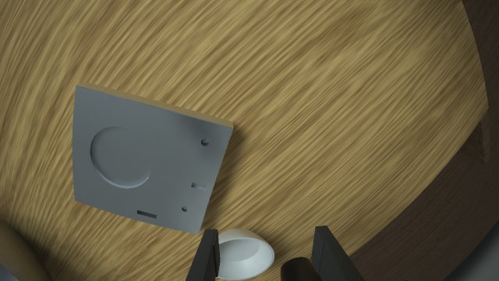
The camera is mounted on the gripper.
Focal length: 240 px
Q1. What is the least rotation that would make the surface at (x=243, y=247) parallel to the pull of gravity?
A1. 90°

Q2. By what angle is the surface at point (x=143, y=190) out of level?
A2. 0°

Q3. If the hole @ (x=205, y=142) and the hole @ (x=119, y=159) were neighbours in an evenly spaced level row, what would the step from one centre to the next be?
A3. 6.6 centimeters

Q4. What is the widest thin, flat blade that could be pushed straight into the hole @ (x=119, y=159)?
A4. 5.2 centimeters

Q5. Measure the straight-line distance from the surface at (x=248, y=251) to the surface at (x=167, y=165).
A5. 12.7 centimeters

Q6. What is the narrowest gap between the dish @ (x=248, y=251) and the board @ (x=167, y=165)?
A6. 1.4 centimeters

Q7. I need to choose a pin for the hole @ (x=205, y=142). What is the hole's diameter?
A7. 0.6 centimeters

